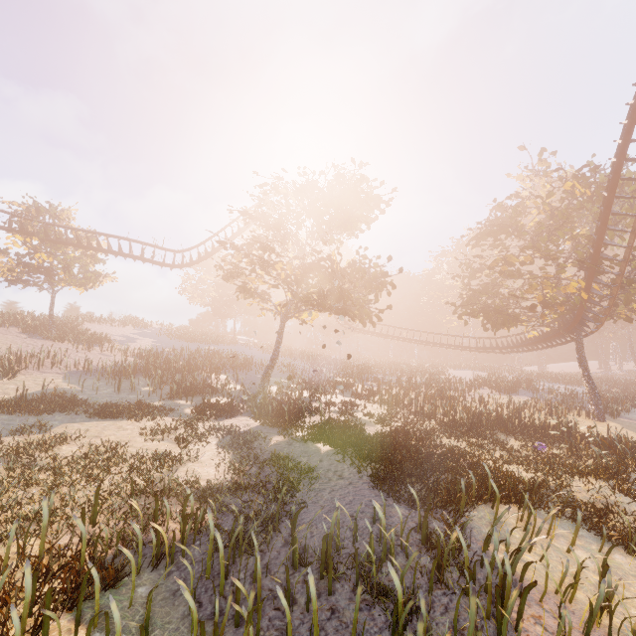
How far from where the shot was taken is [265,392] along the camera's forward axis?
20.4 metres

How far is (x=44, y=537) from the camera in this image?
18.8 feet

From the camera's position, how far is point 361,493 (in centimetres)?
929

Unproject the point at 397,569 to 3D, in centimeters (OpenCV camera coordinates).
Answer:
(154, 484, 611)

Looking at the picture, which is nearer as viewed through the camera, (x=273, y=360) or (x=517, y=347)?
(x=273, y=360)

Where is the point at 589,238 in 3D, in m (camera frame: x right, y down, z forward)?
(18.48, -5.37, 21.62)

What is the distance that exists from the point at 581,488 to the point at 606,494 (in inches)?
25.0

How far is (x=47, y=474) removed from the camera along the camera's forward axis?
8367 mm

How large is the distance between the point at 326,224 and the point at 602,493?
17.3 metres

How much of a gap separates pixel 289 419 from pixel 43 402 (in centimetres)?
1189

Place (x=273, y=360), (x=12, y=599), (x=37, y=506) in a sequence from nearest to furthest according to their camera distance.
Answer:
(x=12, y=599) → (x=37, y=506) → (x=273, y=360)

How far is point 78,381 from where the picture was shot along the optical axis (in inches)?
761

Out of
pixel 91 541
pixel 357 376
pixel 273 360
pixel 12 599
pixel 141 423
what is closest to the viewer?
pixel 12 599

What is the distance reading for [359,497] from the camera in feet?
29.6

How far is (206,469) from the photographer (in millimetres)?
10008

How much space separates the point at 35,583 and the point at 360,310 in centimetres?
1722

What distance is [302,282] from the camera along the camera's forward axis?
20.0 m

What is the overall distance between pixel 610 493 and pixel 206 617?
12.7 meters

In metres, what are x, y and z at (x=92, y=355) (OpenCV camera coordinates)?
(-18.20, 3.01, 25.72)

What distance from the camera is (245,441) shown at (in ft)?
41.9

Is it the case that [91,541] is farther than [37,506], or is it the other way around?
[37,506]

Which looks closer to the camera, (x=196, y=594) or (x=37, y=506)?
(x=196, y=594)

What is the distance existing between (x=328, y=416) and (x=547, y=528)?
10133mm
